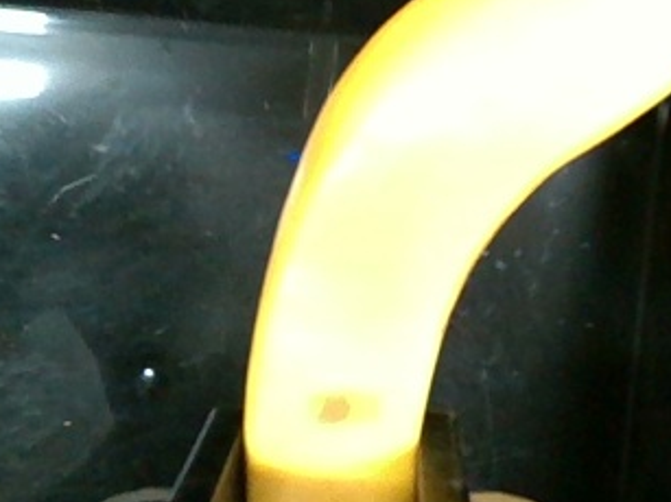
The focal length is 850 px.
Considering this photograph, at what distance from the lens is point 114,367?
26.5 centimetres

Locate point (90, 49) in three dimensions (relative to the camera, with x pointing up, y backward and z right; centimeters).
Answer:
(6.0, -25.0, -7.2)

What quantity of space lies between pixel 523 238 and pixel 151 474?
13.5cm

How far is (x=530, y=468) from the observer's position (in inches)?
10.78

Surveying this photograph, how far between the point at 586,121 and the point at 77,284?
0.180m

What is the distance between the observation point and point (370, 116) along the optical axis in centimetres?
12.3

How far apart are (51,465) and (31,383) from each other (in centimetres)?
2.6

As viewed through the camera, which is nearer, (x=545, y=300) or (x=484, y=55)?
(x=484, y=55)

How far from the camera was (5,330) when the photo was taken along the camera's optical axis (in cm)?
26.3

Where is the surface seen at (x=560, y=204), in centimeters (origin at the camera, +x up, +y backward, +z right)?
(1.5, -26.0, 7.0)

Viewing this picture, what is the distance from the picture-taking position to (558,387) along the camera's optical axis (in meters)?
0.270

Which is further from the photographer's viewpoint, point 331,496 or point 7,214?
point 7,214

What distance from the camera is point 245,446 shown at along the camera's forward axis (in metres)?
0.141

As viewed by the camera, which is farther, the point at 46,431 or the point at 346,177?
the point at 46,431

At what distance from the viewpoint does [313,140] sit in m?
0.134

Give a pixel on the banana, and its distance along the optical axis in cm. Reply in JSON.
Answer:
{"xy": [411, 184], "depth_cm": 12.6}

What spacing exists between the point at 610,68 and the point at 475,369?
0.160 m

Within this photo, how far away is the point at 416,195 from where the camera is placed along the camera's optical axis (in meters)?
0.127
